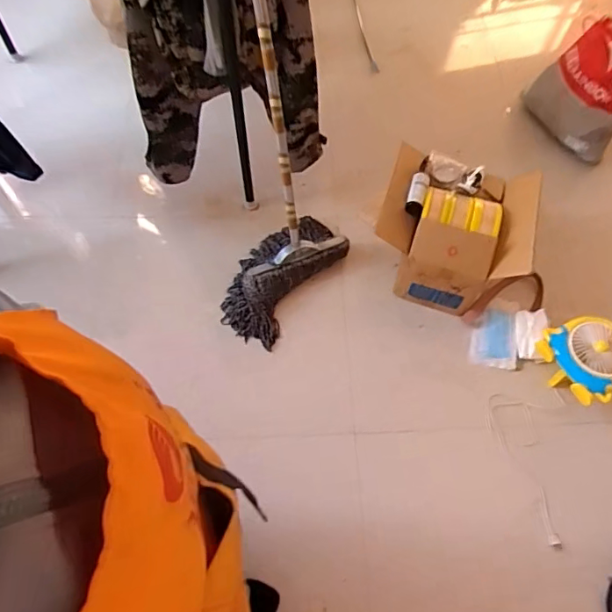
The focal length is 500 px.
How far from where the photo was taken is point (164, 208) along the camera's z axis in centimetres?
178.7

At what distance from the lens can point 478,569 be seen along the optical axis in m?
1.297

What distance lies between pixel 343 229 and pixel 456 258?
0.426 m

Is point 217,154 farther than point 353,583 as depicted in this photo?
Yes

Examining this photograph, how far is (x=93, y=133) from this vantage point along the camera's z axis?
193.4 centimetres

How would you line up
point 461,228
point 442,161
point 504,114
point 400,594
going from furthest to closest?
point 504,114 → point 442,161 → point 461,228 → point 400,594

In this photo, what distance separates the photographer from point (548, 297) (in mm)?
1820

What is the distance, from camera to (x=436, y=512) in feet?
4.441

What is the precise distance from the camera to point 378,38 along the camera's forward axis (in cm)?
230.3

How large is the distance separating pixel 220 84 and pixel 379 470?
1193mm

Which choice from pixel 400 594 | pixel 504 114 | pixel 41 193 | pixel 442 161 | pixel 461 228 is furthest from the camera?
pixel 504 114

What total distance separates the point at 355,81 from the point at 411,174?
1040 mm

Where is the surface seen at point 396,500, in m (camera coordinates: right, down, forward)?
(0.254, 0.547, 1.373)

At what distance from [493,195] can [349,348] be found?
655 millimetres

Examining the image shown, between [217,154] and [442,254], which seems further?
[217,154]

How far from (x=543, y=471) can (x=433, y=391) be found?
380mm

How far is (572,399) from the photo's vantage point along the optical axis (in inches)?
58.48

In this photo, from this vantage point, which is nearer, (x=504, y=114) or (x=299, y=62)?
(x=299, y=62)

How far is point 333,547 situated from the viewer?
1318 mm

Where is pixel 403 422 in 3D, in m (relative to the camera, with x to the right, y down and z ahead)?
(0.294, 0.352, 1.480)

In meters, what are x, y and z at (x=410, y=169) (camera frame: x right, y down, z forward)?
(0.320, -0.416, 1.528)

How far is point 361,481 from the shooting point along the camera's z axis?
55.26 inches

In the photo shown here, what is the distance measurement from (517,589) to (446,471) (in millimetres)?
343
